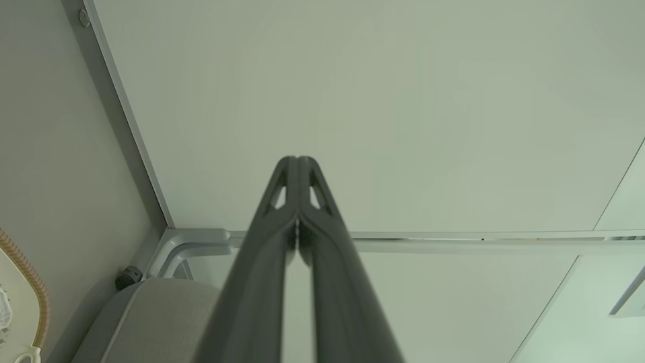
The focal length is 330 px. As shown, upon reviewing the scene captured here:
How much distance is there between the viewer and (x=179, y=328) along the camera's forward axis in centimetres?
62.3

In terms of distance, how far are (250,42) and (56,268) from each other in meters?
0.570

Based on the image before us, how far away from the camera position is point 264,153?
0.763m

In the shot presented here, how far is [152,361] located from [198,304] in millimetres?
130

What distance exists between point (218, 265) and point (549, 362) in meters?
1.285

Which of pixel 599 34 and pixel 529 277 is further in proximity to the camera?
pixel 529 277

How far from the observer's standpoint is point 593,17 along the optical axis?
56.4cm

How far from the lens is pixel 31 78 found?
1.632 feet

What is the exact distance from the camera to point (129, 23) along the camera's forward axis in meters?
0.560

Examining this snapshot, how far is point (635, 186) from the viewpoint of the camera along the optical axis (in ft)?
2.651

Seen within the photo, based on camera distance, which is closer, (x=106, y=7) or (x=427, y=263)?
(x=106, y=7)

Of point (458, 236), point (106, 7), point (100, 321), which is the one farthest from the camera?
point (458, 236)

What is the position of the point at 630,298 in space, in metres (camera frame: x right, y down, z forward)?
(0.919, 0.350, 1.065)

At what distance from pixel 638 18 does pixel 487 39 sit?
250mm

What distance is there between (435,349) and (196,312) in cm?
99.8

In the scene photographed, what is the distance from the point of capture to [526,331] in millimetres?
1217

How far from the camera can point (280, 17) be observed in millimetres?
567

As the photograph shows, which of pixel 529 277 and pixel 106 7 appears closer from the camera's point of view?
pixel 106 7

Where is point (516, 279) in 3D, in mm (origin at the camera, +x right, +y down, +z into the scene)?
(567, 286, 1044)

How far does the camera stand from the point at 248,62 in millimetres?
619

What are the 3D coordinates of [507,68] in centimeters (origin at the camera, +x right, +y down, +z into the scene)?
(34.6, -21.2, 62.6)

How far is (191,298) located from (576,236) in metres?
0.978

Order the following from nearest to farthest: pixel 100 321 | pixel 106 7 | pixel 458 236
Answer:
pixel 106 7
pixel 100 321
pixel 458 236
